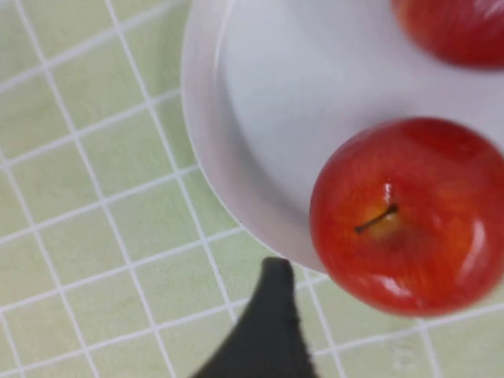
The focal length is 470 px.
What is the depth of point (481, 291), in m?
0.174
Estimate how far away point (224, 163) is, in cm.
24.4
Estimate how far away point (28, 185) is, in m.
0.284
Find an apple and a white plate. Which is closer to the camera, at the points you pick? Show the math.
Apple: at (406, 206), depth ≈ 17.1 cm
White plate: at (286, 76), depth ≈ 23.9 cm
Depths: 17.1 < 23.9
Answer: apple
